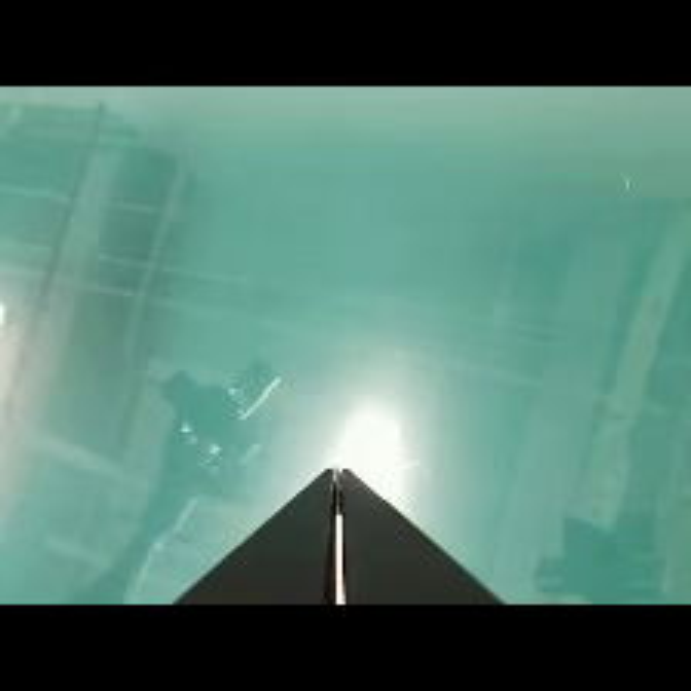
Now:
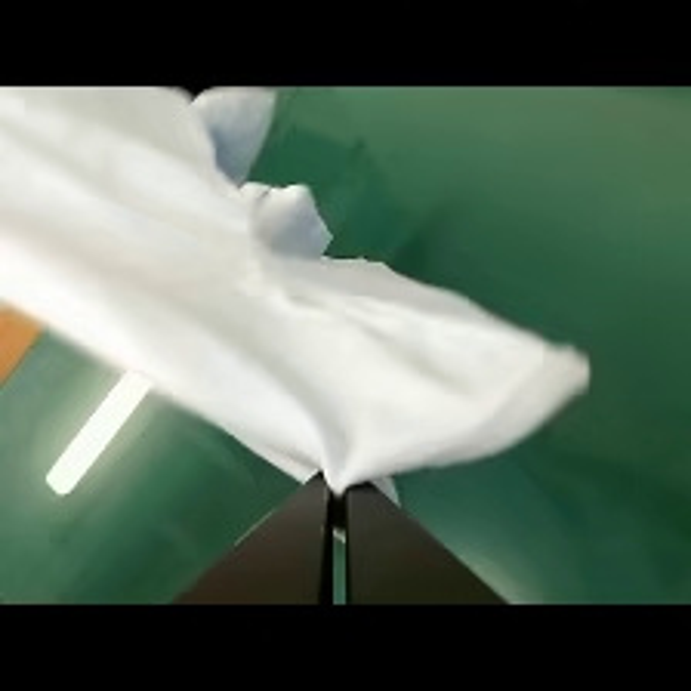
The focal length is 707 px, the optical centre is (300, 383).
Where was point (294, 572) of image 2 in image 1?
on the gripper
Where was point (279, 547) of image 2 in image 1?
on the gripper
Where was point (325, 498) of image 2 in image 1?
on the gripper
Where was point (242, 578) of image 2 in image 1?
on the gripper
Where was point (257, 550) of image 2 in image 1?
on the gripper
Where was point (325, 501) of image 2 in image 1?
on the gripper
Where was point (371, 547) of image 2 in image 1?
on the gripper
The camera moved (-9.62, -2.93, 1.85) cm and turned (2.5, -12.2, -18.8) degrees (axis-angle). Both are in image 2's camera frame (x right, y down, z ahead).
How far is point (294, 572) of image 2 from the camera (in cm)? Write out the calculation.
In image 1: it moves with the camera, so can't triangulate
Estimated depth ≈ 11.4 cm
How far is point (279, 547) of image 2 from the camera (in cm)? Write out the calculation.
In image 1: it moves with the camera, so can't triangulate
Estimated depth ≈ 12.3 cm
